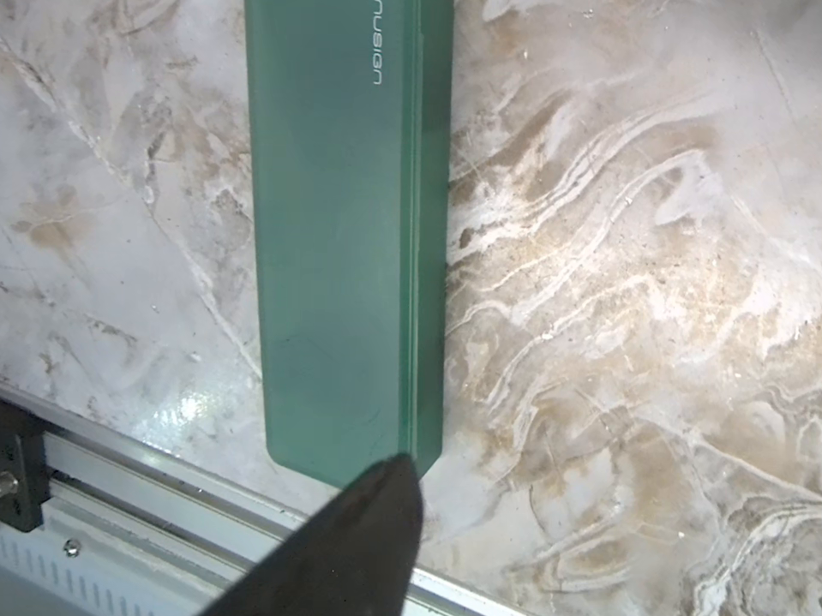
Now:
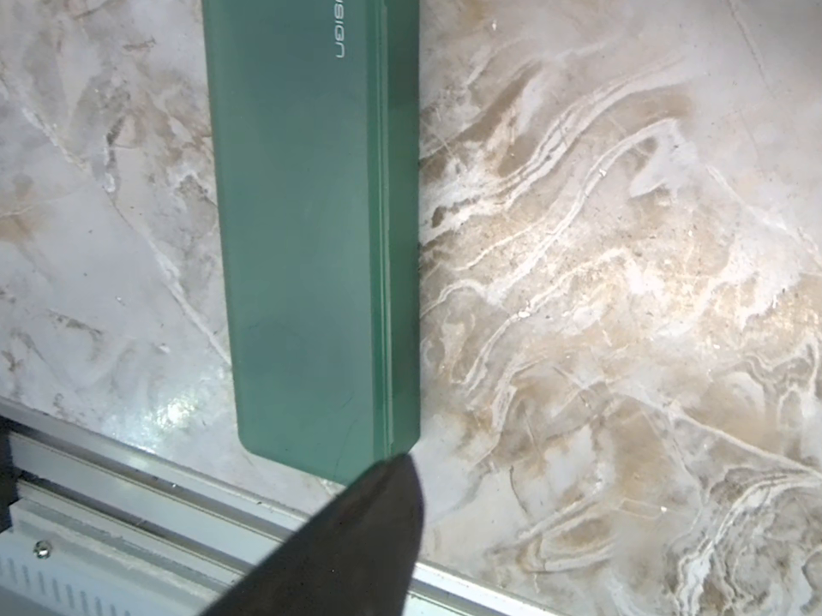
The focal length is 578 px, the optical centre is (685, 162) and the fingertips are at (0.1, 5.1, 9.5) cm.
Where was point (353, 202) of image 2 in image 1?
[385, 222]
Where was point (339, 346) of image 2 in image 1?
[367, 363]
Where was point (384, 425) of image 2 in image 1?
[408, 441]
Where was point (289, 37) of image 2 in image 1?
[329, 62]
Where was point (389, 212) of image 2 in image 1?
[420, 233]
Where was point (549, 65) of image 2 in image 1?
[578, 94]
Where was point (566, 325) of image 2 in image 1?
[588, 348]
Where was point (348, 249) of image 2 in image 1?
[379, 269]
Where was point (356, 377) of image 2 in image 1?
[382, 392]
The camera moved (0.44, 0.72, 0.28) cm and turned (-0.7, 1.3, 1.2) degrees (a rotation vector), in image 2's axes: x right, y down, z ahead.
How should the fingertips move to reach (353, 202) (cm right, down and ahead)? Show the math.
Match in image 1: (385, 222)
Lens distortion: small, but non-square pixels can throw off triangulation
Depth ≈ 20.4 cm
Right of the camera = (x - centre x) · depth / focal length = (353 - 685) · 20.4 / 578 = -11.7 cm
Down from the camera = (y - centre y) · depth / focal length = (202 - 162) · 20.4 / 578 = 1.4 cm
Offset = (right, down, depth) - fingertips = (-11.7, 1.4, 20.4) - (0.1, 5.1, 9.5) = (-11.8, -3.7, 10.9) cm
Is that point where the fingertips would close? no
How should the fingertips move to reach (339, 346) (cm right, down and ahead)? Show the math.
Match in image 1: (367, 363)
Lens distortion: small, but non-square pixels can throw off triangulation
Depth ≈ 21.9 cm
Right of the camera ≈ -13.1 cm
Down from the camera ≈ 6.5 cm
Offset = (right, down, depth) - fingertips = (-13.1, 6.5, 21.9) - (0.1, 5.1, 9.5) = (-13.2, 1.4, 12.4) cm
Is that point where the fingertips would close? no
